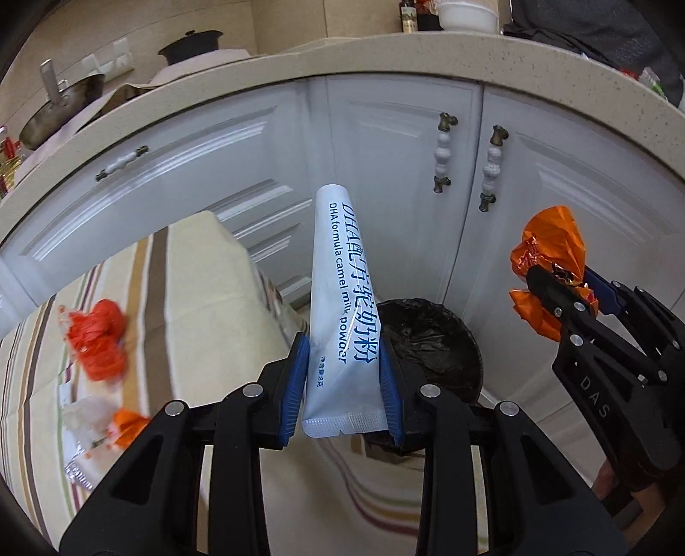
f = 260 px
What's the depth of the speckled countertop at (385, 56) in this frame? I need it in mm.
~277mm

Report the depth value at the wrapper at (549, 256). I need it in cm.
~12.5cm

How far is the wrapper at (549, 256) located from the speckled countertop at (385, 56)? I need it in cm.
~34.5cm

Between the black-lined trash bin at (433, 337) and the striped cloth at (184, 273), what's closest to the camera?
The striped cloth

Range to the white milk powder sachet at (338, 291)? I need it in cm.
~11.8cm

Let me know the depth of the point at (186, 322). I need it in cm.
~20.2cm

